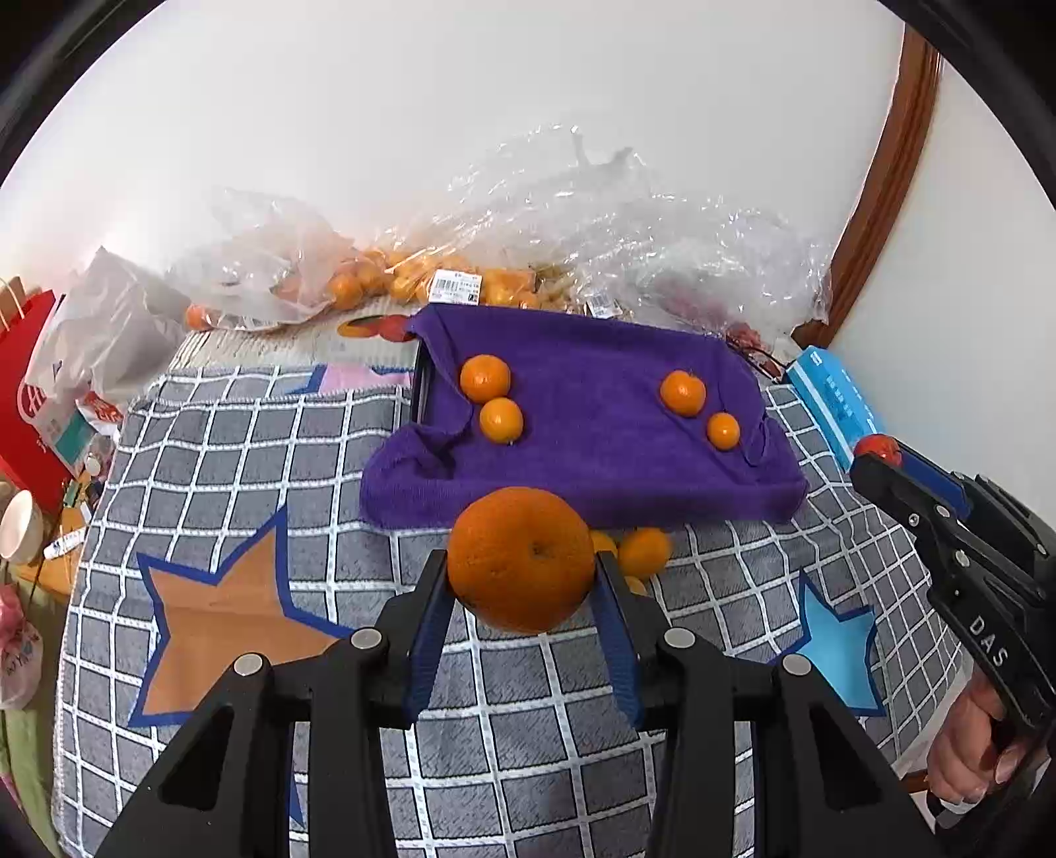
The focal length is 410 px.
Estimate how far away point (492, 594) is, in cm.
9.7
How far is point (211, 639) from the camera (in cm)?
17.0
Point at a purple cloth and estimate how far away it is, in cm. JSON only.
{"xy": [599, 442], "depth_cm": 32.1}
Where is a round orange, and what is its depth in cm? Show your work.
Location: (486, 373)
Opposite edges: (460, 386), (509, 369)
Apparent span = √((509 − 460)² + (386 − 369)²) = 52 px
True span ≈ 4.0 cm
Distance from the camera = focal length × true span ÷ apparent span = 410 × 4.0 ÷ 52 = 31.5 cm
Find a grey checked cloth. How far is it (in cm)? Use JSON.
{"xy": [522, 758], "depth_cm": 16.9}
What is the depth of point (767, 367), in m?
0.455
